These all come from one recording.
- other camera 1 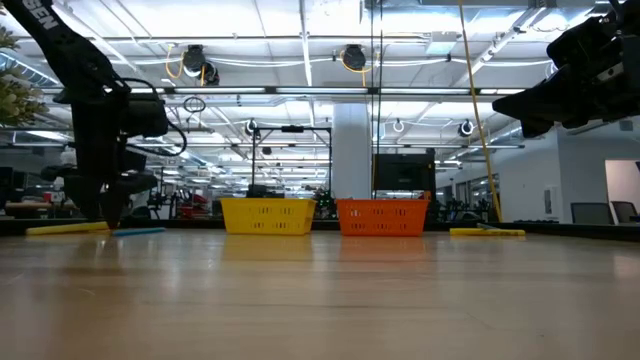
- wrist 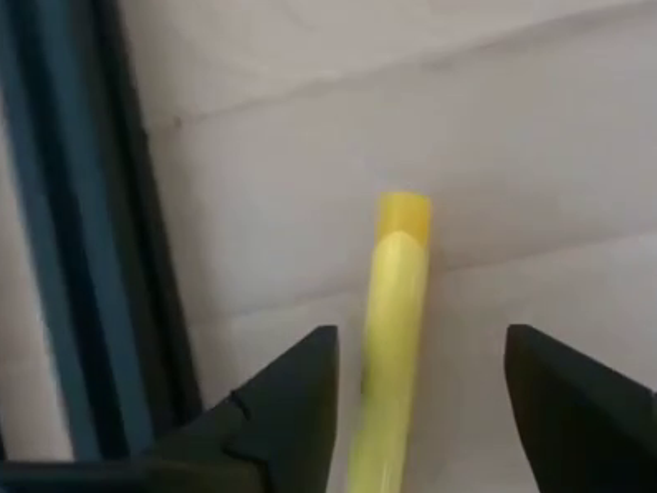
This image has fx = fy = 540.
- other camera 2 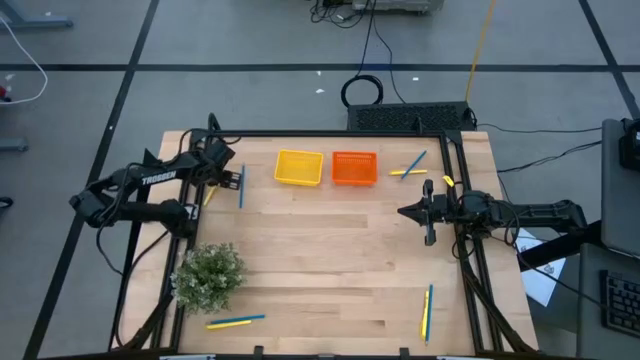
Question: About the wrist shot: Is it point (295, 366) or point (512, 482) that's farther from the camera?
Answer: point (512, 482)

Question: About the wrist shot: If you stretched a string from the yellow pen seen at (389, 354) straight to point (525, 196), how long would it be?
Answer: about 42 mm

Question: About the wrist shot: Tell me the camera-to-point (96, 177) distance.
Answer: about 109 mm

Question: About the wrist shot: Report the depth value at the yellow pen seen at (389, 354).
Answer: about 102 mm

